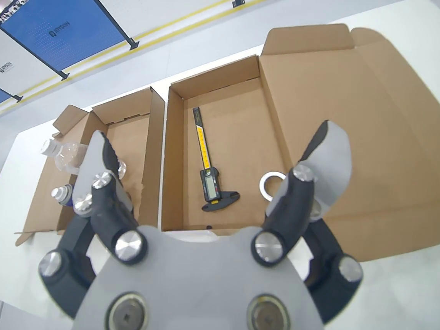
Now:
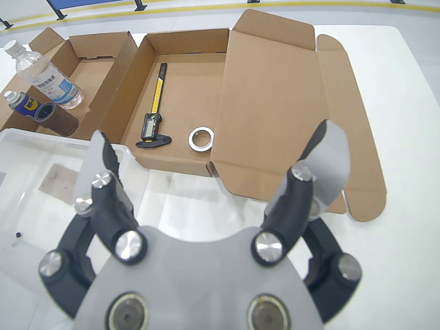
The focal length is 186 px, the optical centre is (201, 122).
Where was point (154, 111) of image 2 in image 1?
[207, 165]
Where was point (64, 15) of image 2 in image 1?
[67, 74]
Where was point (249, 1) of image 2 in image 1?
[235, 5]
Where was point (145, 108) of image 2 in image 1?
[195, 163]
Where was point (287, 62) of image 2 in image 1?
[334, 72]
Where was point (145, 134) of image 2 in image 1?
[209, 196]
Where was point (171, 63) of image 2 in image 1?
[203, 105]
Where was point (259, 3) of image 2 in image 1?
[245, 4]
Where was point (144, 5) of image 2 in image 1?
[136, 42]
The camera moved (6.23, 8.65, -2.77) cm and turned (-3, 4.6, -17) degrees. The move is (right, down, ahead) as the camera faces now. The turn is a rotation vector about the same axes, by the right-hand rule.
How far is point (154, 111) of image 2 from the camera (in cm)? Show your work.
In image 1: (207, 165)
Lens distortion: small
With the camera's turn undone = (207, 165) rotated by (3, -4.6, 17) degrees = (181, 153)
Shift in y = 153 - 111 = 42 px
Pixels from centre = 153 - 122 = 31 px
Depth = (focal length · move down - pixels from centre · move ahead) / shift = (186 · 8.65 - 31 · (-2.77)) / 42 = (1608.9 - (-85.87)) / 42 = 1694.77 / 42 = 40.4 cm
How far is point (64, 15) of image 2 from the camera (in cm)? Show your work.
In image 1: (67, 74)
Lens distortion: too large to triangulate
Depth by eye ≈ 288.9 cm
